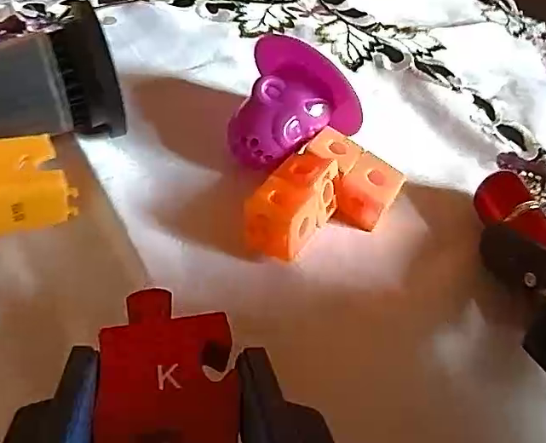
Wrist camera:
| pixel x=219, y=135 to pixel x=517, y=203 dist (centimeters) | 13.3 |
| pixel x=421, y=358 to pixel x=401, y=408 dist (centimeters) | 2.1 |
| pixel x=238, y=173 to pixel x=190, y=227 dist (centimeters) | 3.7 |
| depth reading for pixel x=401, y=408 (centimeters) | 15.9 |
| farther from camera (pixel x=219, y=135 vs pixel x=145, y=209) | pixel x=219, y=135 |
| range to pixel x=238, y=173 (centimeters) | 21.3 |
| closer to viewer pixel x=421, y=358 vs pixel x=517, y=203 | pixel x=421, y=358 |
